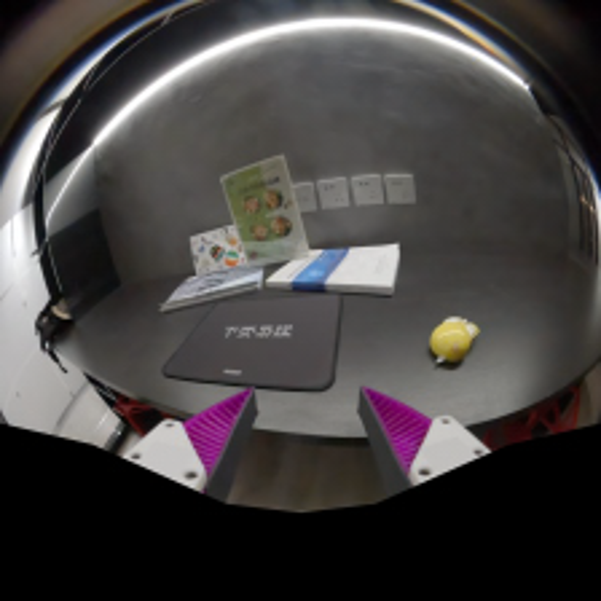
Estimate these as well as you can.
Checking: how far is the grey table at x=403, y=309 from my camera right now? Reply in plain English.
The depth is 39.9 centimetres.

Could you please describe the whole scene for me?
A wide fisheye view shows a dark table against a grey wall, with a strip of light curving overhead and a row of white wall plates. On the table are a black mat with white lettering, some books or papers, an upright green sheet or sign with round pictures, and a small yellow object. Two gripper fingers with purple ribbed inner surfaces reach in from the bottom.

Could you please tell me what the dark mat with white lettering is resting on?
The dark mat is resting on the dark table.

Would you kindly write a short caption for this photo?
A gripper faces a dark table with an assortment of items set against a grey wall.

